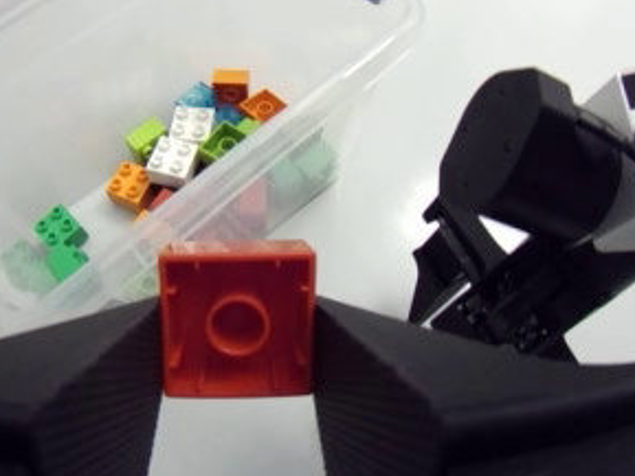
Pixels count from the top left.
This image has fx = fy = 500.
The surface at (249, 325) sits 0.102 metres from the camera.
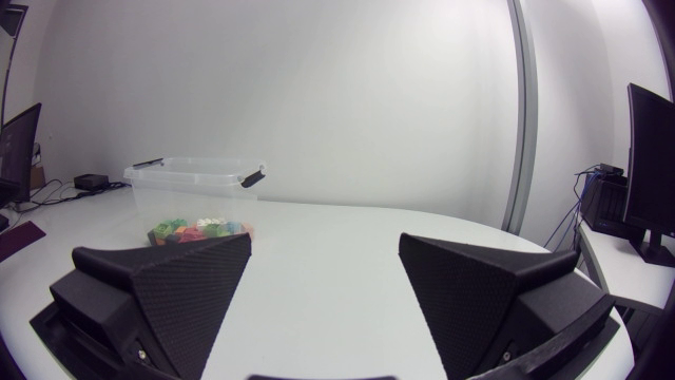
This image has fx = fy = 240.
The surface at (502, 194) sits 0.788 metres from the camera.
